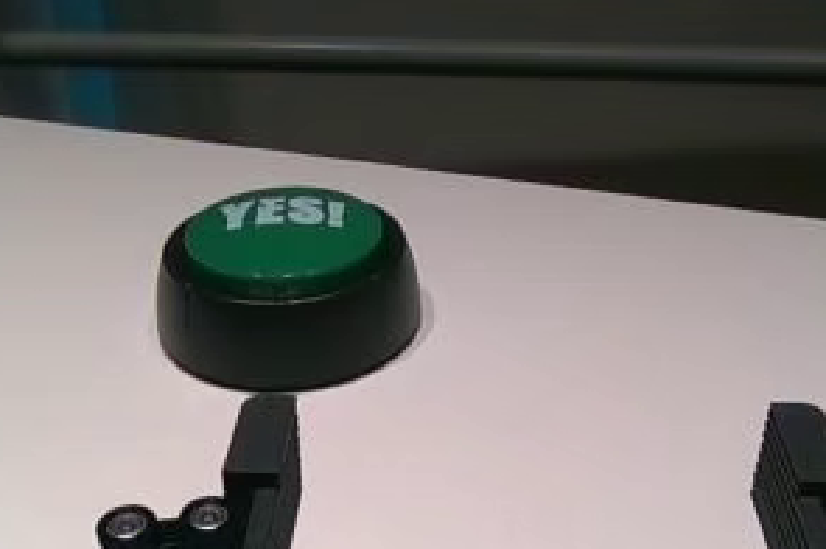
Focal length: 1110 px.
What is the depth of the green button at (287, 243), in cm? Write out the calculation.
Physical size ≈ 6.1 cm
Edges: (186, 243), (379, 243)
Size in pixels = 379 − 186 = 193 px
Depth = focal length × physical size ÷ size in pixels = 1110 × 6.1 ÷ 193 = 35.1 cm
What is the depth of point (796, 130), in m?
0.900
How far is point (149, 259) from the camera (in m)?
0.424
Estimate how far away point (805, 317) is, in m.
0.383
